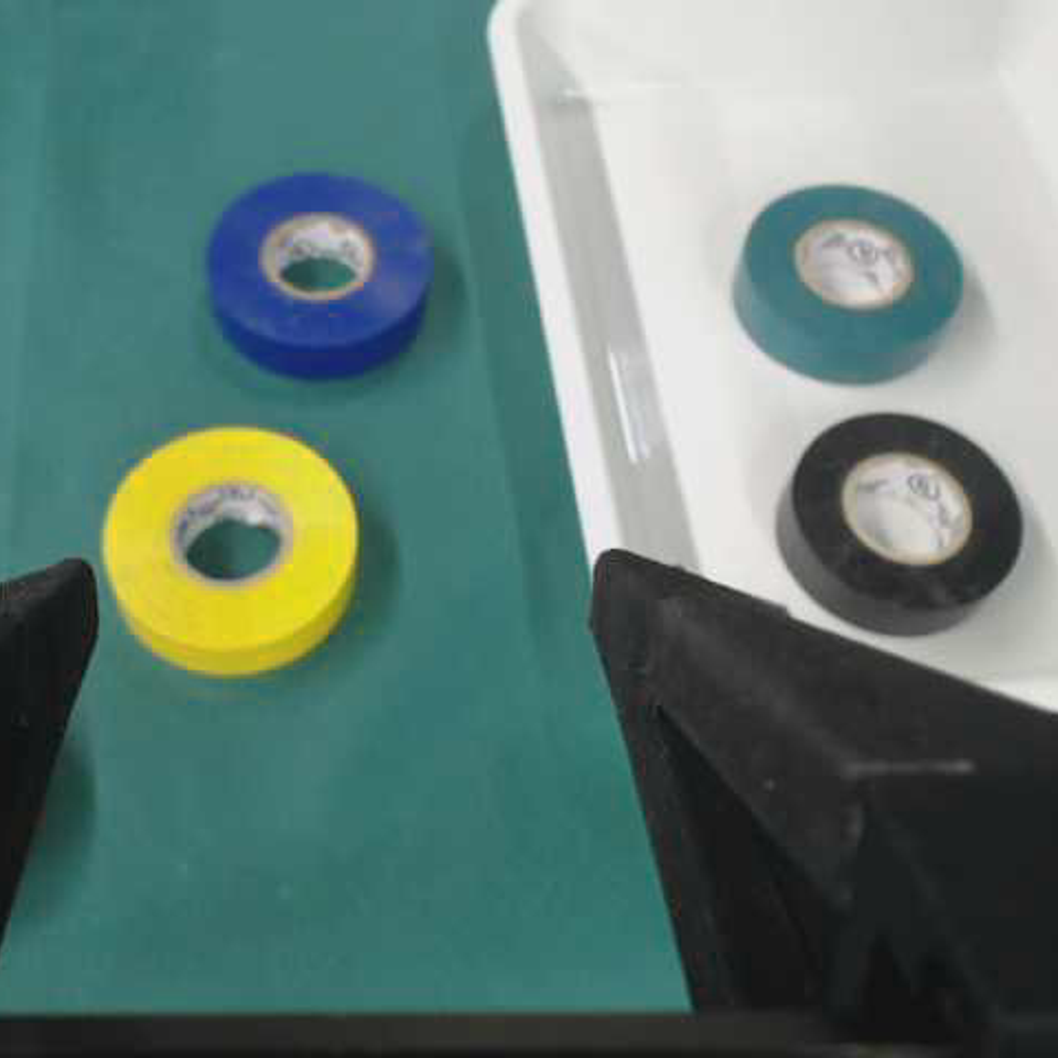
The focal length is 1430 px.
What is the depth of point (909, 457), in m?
0.418
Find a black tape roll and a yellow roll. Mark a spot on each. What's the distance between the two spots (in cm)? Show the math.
Black tape roll: pixel (900, 527), depth ≈ 41.6 cm
Yellow roll: pixel (258, 622), depth ≈ 39.8 cm
Gap across the image ≈ 18.7 cm
Depth gap = 41.6 − 39.8 = 1.8 cm
Distance = √(gap across the image² + depth gap²) = √(18.7² + 1.8²) = 18.8 cm
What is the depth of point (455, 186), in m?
0.498
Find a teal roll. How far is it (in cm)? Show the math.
Location: (845, 276)
Opposite edges: (743, 250), (950, 319)
Size in pixels = √((950 − 743)² + (319 − 250)²) = 218 px
True size ≈ 6.7 cm
Depth = focal length × true size ÷ size in pixels = 1430 × 6.7 ÷ 218 = 43.9 cm
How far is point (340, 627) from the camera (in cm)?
41.4
